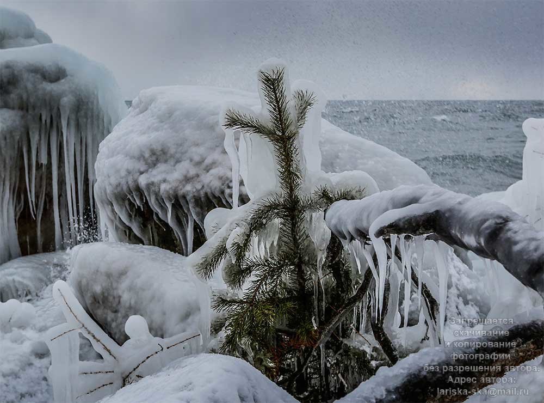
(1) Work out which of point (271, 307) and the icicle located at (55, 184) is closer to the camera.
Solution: That would be point (271, 307).
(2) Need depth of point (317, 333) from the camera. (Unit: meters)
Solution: It's roughly 2.852 m from the lens.
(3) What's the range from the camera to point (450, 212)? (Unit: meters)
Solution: Around 2.460 m.
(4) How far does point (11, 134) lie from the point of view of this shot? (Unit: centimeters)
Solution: About 472.8 cm.
